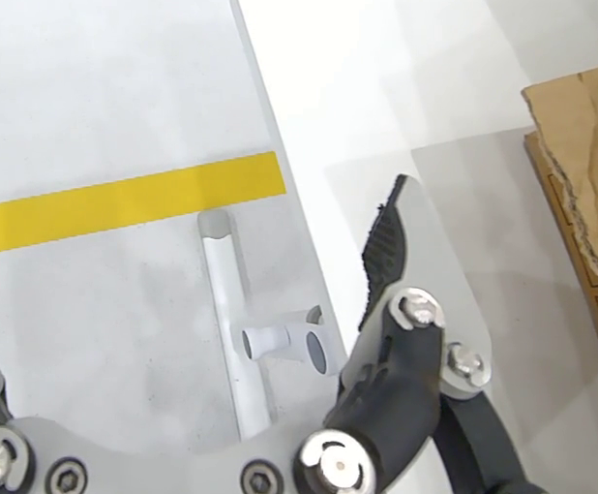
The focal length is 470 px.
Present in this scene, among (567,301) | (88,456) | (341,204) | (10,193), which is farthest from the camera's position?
(10,193)

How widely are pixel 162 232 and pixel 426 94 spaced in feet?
2.24

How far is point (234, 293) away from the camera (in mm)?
921

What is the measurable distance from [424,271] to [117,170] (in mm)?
895

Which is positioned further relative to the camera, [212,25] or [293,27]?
[212,25]

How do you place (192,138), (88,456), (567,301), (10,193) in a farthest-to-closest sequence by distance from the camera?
1. (192,138)
2. (10,193)
3. (567,301)
4. (88,456)

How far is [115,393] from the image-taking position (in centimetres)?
83.0

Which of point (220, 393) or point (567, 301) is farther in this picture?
point (220, 393)

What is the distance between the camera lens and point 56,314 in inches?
31.92

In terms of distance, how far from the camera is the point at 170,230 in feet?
3.01

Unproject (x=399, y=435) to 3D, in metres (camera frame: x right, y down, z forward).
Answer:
(0.014, 0.027, 0.079)

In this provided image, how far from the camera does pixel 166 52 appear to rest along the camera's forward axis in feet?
3.24

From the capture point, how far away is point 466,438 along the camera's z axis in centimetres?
9.4

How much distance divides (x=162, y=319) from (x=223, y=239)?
19.2 centimetres

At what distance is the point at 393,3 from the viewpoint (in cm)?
34.0

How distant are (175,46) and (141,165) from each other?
311mm

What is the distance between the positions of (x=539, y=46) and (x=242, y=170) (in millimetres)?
684

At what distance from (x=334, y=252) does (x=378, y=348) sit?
0.19m

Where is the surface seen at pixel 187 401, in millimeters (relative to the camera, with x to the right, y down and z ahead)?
(-200, 280, 875)

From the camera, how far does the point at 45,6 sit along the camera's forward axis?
90.2 cm

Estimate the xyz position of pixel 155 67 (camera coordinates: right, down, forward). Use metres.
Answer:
(-0.309, -0.400, 0.972)

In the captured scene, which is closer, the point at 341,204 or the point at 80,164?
the point at 341,204

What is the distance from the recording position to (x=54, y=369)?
0.80 meters
